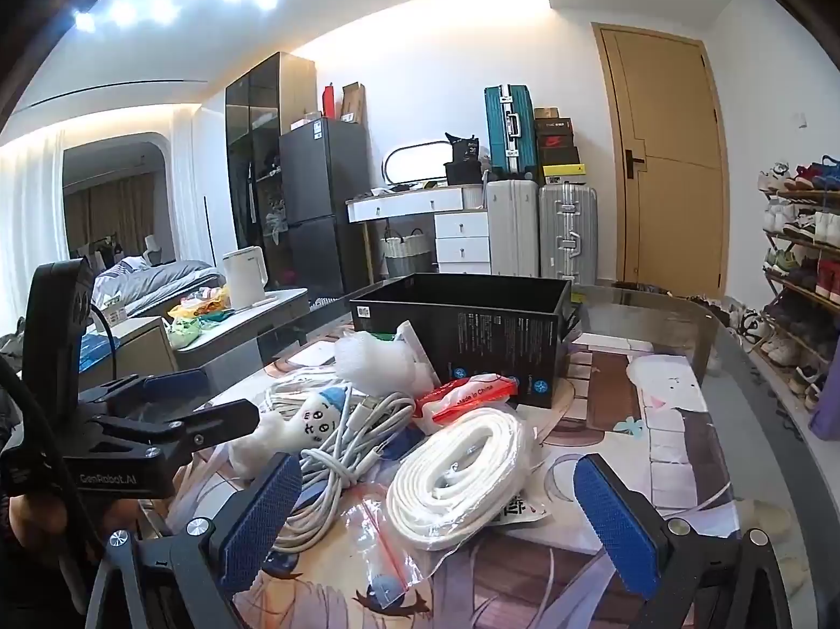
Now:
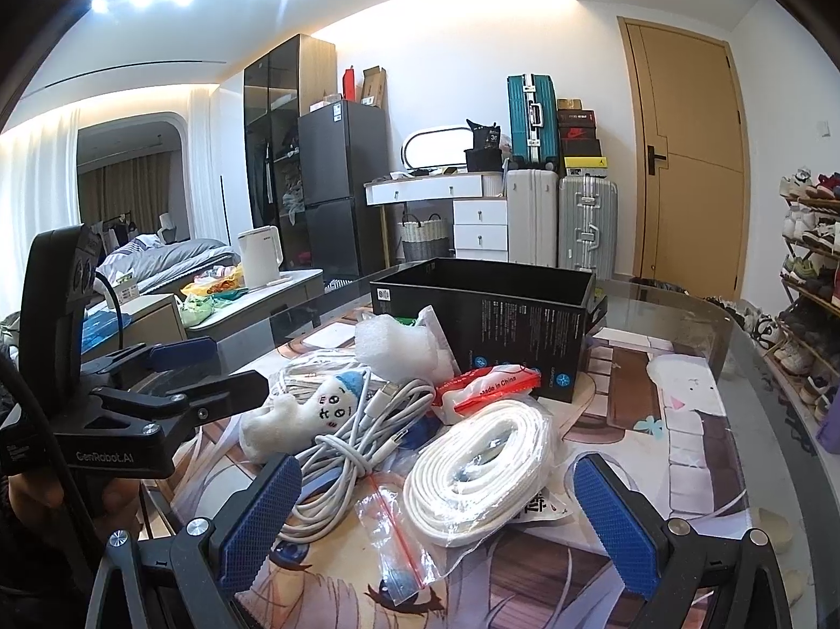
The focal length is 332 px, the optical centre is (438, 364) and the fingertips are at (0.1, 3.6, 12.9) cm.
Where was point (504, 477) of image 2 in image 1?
[481, 482]
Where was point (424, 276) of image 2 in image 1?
[403, 291]
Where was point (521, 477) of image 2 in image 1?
[497, 480]
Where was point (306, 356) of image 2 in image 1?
[290, 374]
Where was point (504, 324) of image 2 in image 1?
[480, 335]
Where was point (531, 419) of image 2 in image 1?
[505, 425]
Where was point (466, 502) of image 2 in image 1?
[445, 506]
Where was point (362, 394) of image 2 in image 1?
[344, 409]
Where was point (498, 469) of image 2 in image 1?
[474, 474]
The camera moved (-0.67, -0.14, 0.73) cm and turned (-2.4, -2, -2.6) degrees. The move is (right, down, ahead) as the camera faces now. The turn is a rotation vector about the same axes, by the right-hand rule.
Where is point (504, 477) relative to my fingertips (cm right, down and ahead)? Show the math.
Same point in image 1: (481, 482)
Lens distortion: too large to triangulate
Estimated depth ≈ 13.1 cm
Right of the camera ≈ 2.7 cm
Down from the camera ≈ 4.7 cm
Offset = (right, down, depth) - fingertips = (2.7, 4.7, 13.1) - (0.1, 3.6, 12.9) = (2.6, 1.1, 0.2) cm
Would closing now pinch that exact spot? maybe
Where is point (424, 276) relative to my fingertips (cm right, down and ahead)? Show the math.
Same point in image 1: (403, 291)
Lens distortion: small
Without the rotation = (403, 291) rotated by (2.4, 2, 2.6) degrees = (418, 275)
Disparity in x = 418 - 424 = -6 px, too small to triangulate
Estimated depth ≈ 34.0 cm
Right of the camera ≈ -1.5 cm
Down from the camera ≈ -9.3 cm
Offset = (right, down, depth) - fingertips = (-1.5, -9.3, 34.0) - (0.1, 3.6, 12.9) = (-1.6, -12.9, 21.1) cm
Would closing now pinch that exact spot? no
